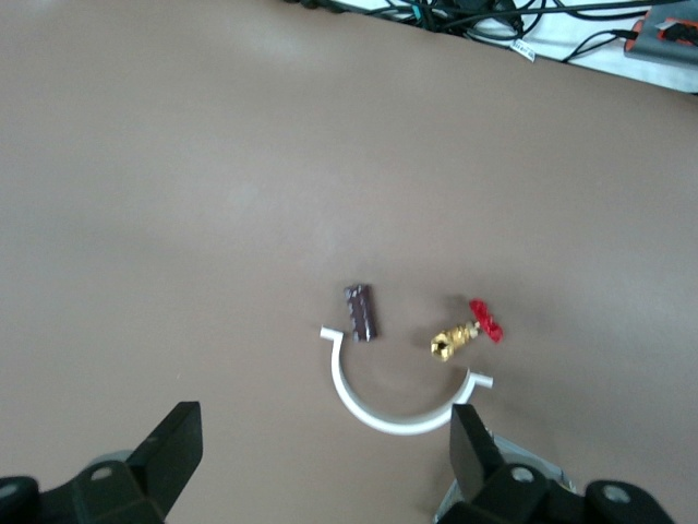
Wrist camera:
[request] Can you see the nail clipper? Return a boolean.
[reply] false
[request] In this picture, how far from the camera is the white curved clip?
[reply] 47.7 centimeters
